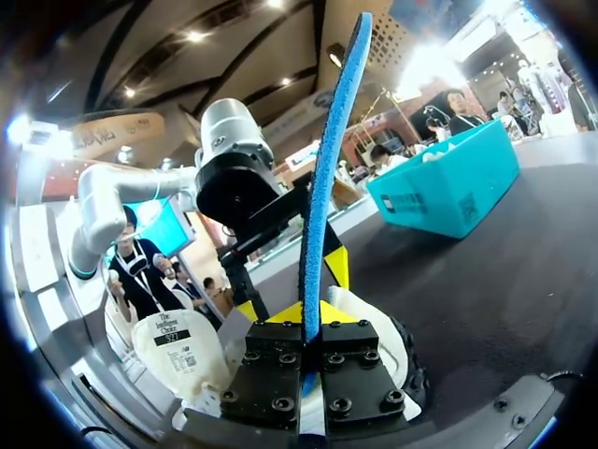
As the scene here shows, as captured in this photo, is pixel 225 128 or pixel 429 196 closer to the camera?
pixel 225 128

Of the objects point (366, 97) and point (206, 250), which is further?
point (366, 97)

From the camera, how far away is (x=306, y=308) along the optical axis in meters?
0.080

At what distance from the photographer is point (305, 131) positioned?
6355mm

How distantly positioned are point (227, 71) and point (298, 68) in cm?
240.4

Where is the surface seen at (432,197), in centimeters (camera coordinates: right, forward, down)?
(21.0, 29.7, -5.6)

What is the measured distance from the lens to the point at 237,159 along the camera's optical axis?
6.18 inches

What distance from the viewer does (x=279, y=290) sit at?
0.597 m

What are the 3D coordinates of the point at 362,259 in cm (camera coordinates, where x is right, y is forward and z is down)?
(12.0, 46.3, 7.2)

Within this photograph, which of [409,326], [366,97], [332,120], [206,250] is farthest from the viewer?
[366,97]

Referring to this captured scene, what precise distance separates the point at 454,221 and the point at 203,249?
4.566 metres

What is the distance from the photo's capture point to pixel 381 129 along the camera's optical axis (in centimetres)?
568.1

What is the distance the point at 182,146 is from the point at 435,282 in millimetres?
5620

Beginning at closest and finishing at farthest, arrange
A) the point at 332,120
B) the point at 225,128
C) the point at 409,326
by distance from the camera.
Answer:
the point at 332,120
the point at 409,326
the point at 225,128

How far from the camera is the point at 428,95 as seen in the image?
4.122 metres

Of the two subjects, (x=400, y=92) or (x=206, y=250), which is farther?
(x=400, y=92)

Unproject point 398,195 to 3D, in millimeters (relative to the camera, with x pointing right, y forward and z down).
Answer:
(196, 415, -80)

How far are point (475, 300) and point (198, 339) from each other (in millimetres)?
276

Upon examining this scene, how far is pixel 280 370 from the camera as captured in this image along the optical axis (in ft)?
0.190

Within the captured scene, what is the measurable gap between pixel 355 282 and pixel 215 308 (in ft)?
4.824

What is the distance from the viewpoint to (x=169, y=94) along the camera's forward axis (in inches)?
128.92

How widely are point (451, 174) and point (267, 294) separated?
0.620 m

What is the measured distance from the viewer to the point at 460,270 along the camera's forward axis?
20.8 centimetres
